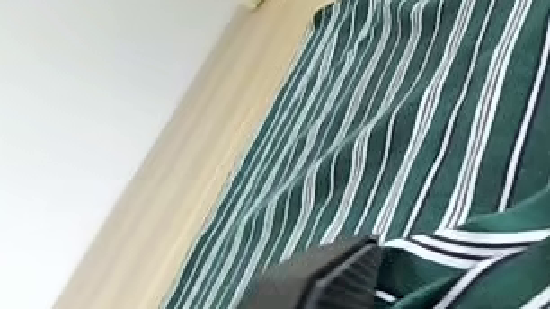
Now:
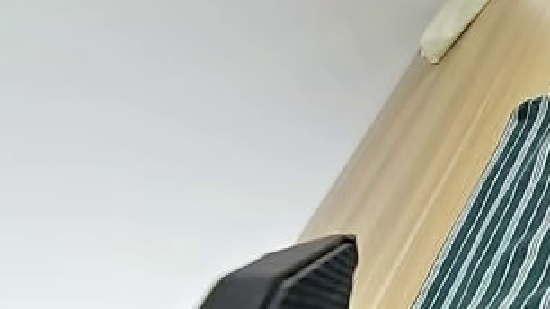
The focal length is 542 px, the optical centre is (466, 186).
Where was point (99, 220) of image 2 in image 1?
out of view
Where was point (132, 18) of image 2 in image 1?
out of view
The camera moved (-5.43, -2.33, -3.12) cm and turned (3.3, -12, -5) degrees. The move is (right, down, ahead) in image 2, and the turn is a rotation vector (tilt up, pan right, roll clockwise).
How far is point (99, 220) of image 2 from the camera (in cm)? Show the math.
Match in image 1: out of view, so can't triangulate
Estimated depth ≈ 59.9 cm
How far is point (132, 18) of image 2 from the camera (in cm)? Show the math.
Match in image 1: out of view, so can't triangulate
Estimated depth ≈ 65.7 cm
